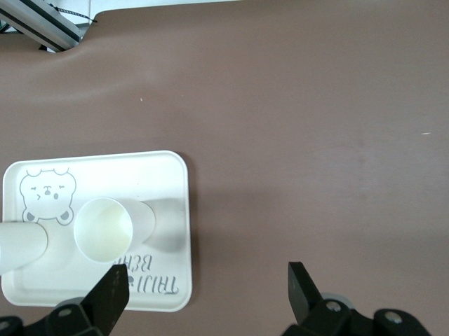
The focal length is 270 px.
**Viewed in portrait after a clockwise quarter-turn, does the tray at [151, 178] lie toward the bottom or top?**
top

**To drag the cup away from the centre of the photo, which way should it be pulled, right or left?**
left

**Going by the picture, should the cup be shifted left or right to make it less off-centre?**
right

